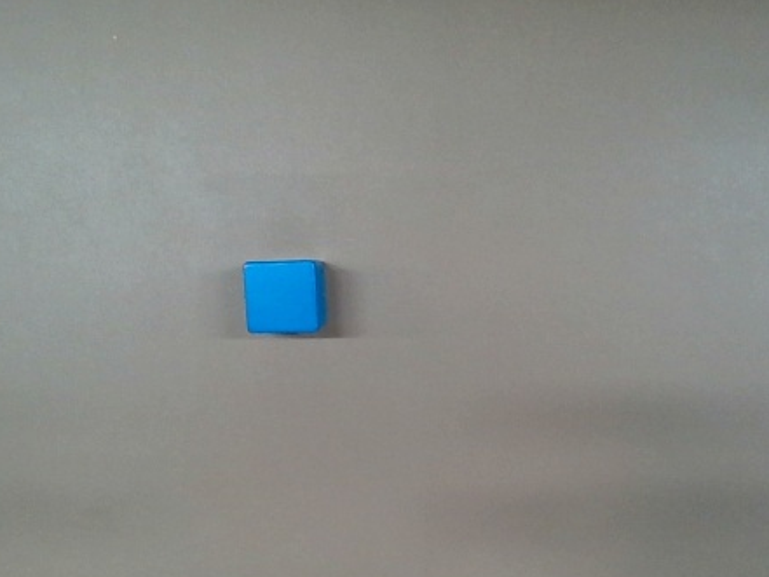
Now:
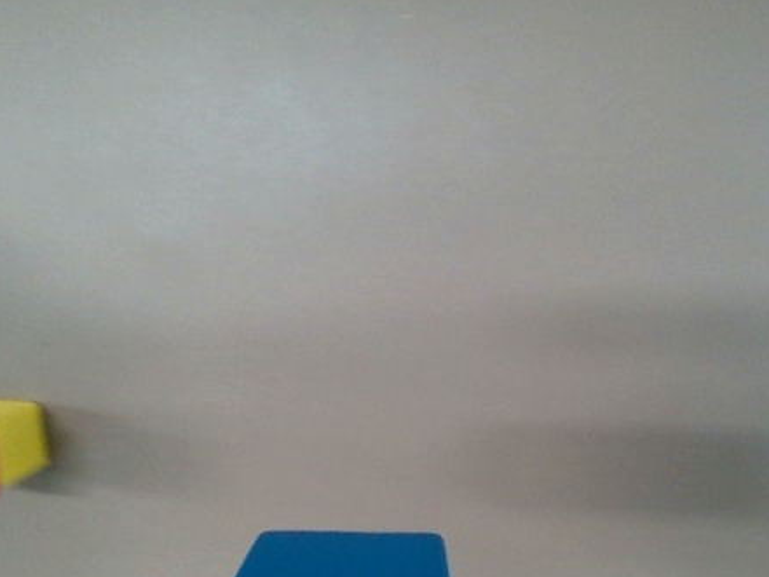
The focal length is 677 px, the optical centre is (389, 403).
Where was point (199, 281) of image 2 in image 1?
out of view
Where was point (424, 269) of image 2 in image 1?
[135, 249]
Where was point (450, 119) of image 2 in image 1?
[149, 127]
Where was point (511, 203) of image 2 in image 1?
[202, 195]
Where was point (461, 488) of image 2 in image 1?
[179, 439]
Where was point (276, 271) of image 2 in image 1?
[10, 251]
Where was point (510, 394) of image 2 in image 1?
[213, 355]
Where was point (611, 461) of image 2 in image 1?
[300, 410]
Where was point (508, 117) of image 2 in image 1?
[194, 127]
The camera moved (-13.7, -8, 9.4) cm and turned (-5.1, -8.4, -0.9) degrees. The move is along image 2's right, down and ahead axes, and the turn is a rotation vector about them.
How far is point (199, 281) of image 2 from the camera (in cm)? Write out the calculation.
Same point in image 1: out of view, so can't triangulate
Estimated depth ≈ 45.2 cm
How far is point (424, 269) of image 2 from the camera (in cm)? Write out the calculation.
Same point in image 1: (135, 249)
Lens distortion: small
With the camera's turn undone = (135, 249) rotated by (5.1, 8.4, 0.9) degrees = (241, 189)
Disparity in x = 241 − 424 = -183 px
Pixels from centre = 241 − 389 = -148 px
Depth = (focal length × move right − pixels from centre × move ahead) / disparity = (677 × (-13.7) − (-148) × 9.4) / (-183) = (-9274.9 − (-1391.2)) / (-183) = -7883.7 / (-183) = 43.1 cm
